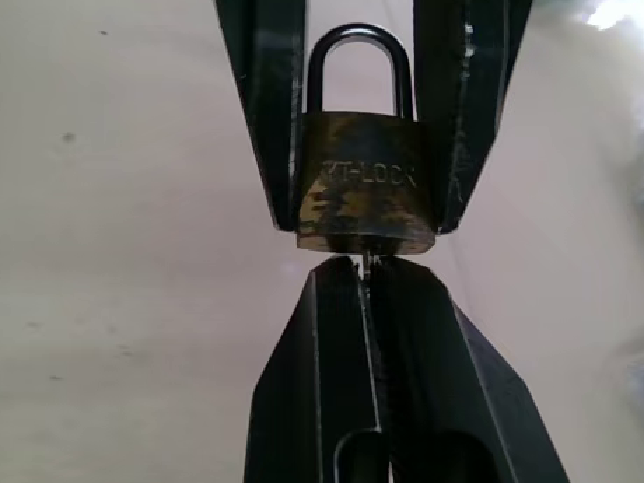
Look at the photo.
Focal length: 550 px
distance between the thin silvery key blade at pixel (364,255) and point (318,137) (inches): 0.8
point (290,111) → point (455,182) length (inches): 1.1
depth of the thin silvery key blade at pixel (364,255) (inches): 3.5
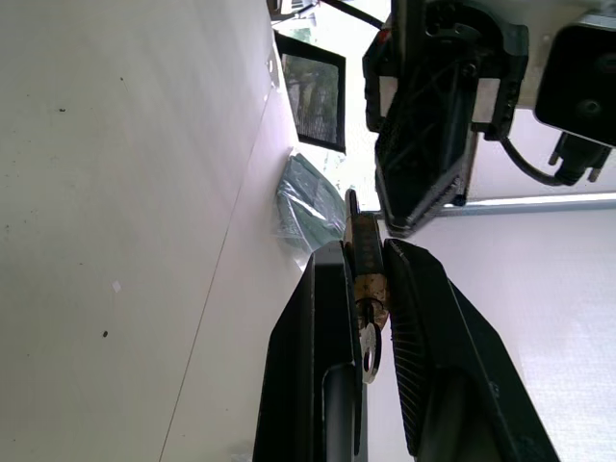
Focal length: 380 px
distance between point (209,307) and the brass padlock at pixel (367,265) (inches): 11.2
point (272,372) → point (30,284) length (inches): 6.3
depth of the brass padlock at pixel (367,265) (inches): 3.5
